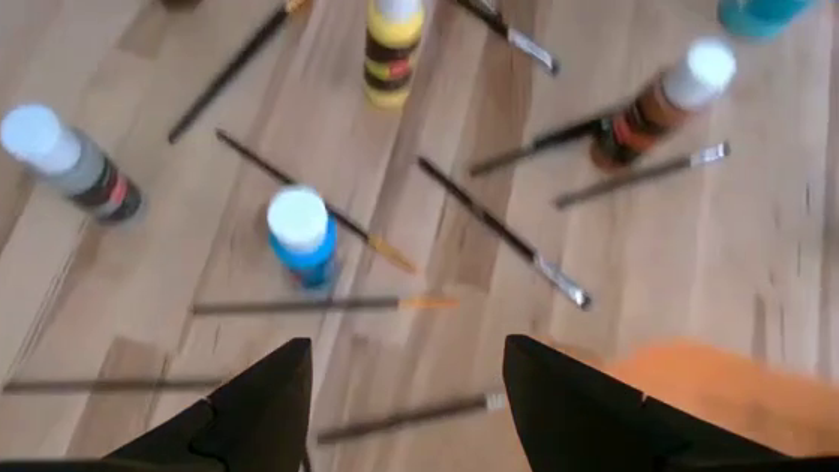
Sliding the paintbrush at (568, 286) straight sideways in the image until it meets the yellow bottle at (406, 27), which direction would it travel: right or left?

left

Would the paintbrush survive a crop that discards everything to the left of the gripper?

yes

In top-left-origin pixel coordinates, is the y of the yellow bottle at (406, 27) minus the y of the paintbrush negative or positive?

negative

